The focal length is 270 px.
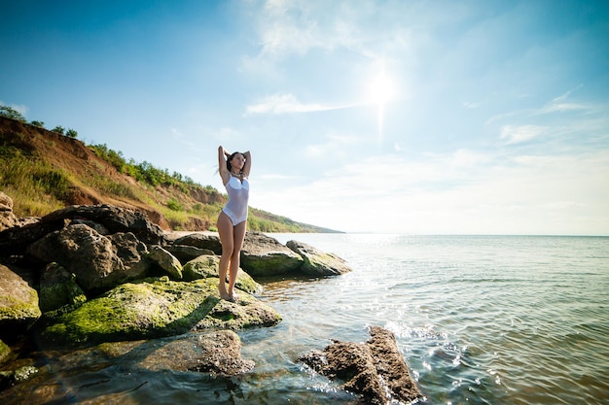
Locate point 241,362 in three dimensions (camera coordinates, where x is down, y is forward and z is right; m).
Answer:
(1.99, 3.35, -0.78)

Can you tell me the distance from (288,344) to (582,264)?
73.5 ft

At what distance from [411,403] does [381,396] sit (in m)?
0.33

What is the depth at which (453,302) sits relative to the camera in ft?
24.0

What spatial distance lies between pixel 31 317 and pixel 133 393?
2574mm

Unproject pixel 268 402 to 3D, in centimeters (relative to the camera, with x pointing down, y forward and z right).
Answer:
(197, 266, -36)

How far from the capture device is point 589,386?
3461mm

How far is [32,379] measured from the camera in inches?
110

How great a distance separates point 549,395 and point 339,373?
8.18 ft

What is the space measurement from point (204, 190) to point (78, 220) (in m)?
40.0

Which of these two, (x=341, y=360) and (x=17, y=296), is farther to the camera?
(x=17, y=296)

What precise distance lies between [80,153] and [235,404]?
2859 cm

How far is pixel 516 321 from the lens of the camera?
586cm

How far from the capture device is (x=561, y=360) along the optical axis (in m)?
4.14

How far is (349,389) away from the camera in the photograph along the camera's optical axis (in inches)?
114

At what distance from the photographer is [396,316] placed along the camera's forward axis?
19.5ft

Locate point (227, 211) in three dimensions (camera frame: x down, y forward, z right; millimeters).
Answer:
(169, 5199, -1490)

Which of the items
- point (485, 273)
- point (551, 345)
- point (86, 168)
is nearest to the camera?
point (551, 345)

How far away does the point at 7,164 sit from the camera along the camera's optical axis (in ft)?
51.3

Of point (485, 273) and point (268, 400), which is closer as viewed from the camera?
point (268, 400)

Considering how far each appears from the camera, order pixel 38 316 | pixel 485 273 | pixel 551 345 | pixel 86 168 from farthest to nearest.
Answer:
pixel 86 168, pixel 485 273, pixel 551 345, pixel 38 316

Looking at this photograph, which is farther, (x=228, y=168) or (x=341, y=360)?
(x=228, y=168)

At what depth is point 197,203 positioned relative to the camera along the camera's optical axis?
1535 inches
